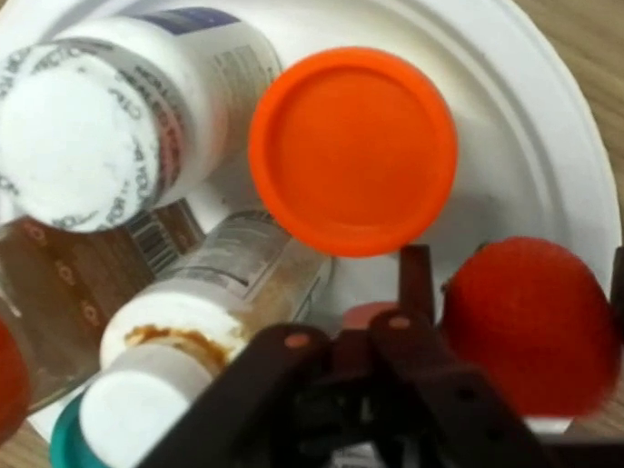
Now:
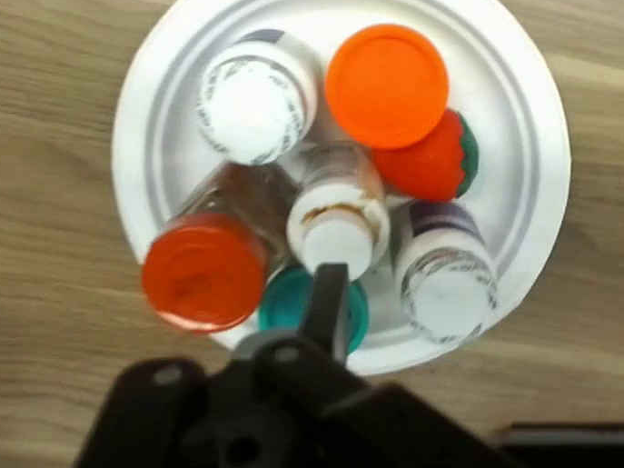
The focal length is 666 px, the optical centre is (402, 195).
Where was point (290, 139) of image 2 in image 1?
[125, 205]
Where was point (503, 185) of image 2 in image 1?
hidden
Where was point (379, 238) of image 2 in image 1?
hidden
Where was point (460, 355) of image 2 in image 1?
out of view
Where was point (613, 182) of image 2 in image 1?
out of view
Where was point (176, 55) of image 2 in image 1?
[68, 9]
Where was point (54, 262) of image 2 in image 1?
out of view
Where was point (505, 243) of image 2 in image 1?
hidden
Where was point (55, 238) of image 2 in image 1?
out of view
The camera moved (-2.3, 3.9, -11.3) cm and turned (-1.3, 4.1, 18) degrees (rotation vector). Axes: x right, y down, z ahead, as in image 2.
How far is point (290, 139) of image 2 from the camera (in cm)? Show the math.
Same point in image 1: (125, 205)
Lens distortion: small
Corrected for the turn = (125, 205) rotated by (1.3, -4.1, -18) degrees = (84, 286)
Disparity in x = 84 - 290 = -206 px
Pixels from centre = 84 - 402 = -318 px
Depth = (focal length * move right - pixels from centre * move ahead) / disparity = (666 * (-2.3) - (-318) * (-11.3)) / (-206) = (-1531.8 - 3593.4) / (-206) = -5125.2 / (-206) = 24.9 cm
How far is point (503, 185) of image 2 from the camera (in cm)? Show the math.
Same point in image 1: hidden, so can't triangulate
Depth ≈ 34.2 cm
